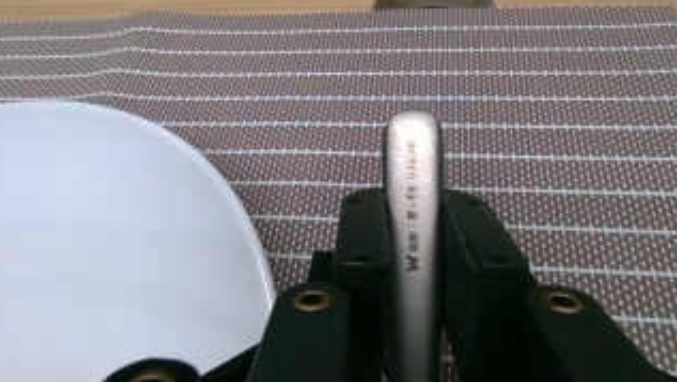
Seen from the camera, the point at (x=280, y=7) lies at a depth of 20.7 cm.
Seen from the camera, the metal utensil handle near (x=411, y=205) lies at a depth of 8.8 cm.
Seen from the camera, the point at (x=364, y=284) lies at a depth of 7.3 cm.
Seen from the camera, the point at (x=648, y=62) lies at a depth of 15.7 cm.
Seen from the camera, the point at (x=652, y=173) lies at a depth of 13.2 cm.
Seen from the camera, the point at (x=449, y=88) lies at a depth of 16.4 cm.
